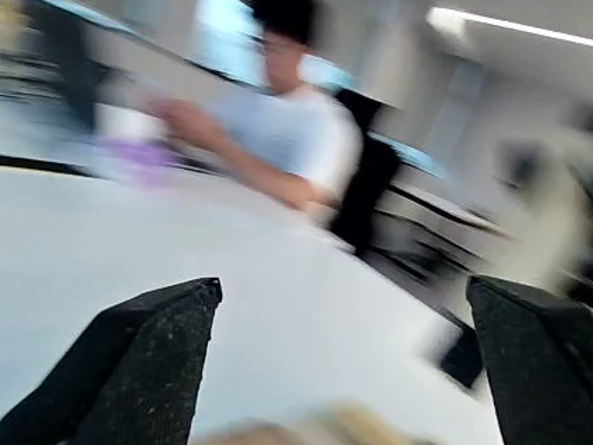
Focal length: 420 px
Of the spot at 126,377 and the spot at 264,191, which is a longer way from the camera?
My answer is the spot at 264,191.
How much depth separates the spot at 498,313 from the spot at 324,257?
Estimated 713 millimetres.
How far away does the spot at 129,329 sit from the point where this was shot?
Approximately 67 millimetres.
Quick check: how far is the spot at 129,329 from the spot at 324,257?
approx 732 millimetres
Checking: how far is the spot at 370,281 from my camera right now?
Close to 758 millimetres.
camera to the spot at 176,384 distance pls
Around 79 millimetres.
